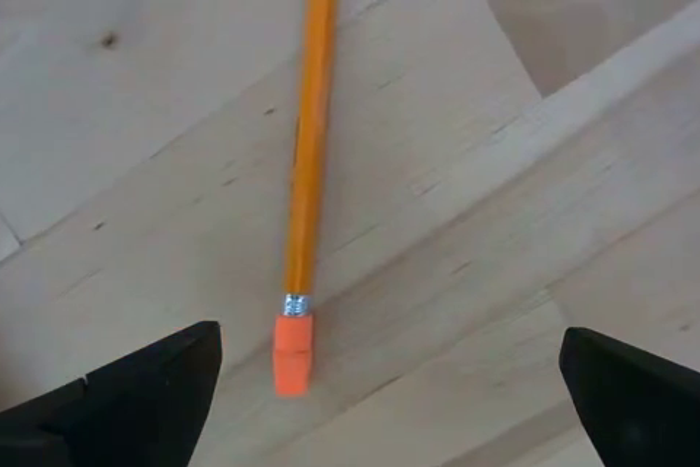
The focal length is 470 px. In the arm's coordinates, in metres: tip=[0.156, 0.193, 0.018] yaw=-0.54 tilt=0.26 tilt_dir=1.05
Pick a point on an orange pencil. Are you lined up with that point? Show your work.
Orange pencil: at (305, 162)
Going straight down, the gripper lands at: (385, 322)
Error right in the image ~ -0.022 m
Error up in the image ~ 0.046 m
Image right, in the arm's axes = (cos(yaw), sin(yaw)) = (cos(-0.54), sin(-0.54)) = (0.858, -0.514)
Image up, in the arm's axes = (-sin(yaw), cos(yaw)) = (0.514, 0.858)
Move = error right * image right + error up * image up = -0.022 * (0.858, -0.514) + 0.046 * (0.514, 0.858) = (0.005, 0.051) m
Goal = tip + move = (0.156, 0.193) + (0.005, 0.051) = (0.161, 0.244) m
Length of the move = sqrt(0.005**2 + 0.051**2) = 0.051 m
Lined up (within 0.02 m)? 0.051 >= 0.02, so no
